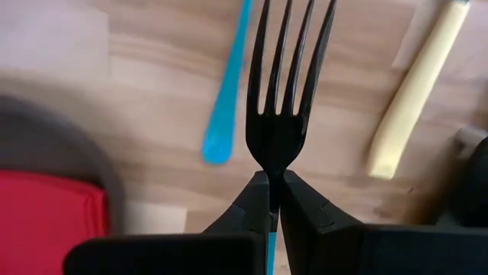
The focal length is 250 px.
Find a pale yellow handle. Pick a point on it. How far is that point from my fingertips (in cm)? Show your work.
Where the fingertips would meet: at (274, 182), depth ~ 10.9 cm
Pale yellow handle: at (402, 114), depth ~ 15.7 cm
Ahead = object depth - fingertip depth = 15.7 - 10.9 = 4.8 cm
Right of the fingertips ~ 8.6 cm
Down from the fingertips ~ -3.4 cm
Straight-line distance = sqrt(ahead**2 + right**2 + down**2) = sqrt(4.8**2 + 8.6**2 + (-3.4)**2) = 10.4 cm
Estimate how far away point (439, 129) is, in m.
0.170
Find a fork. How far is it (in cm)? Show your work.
Location: (275, 131)
Edge pixels: (245, 123), (305, 137)
Size in pixels = sqrt((305 - 245)**2 + (137 - 123)**2) = 62 px
Physical size ~ 2.5 cm
Distance from the camera = focal length * physical size / size in pixels = 250 * 2.5 / 62 = 10.1 cm
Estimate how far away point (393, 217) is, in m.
0.200
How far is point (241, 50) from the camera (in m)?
0.144
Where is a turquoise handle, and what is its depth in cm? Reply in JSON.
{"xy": [219, 134], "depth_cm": 16.4}
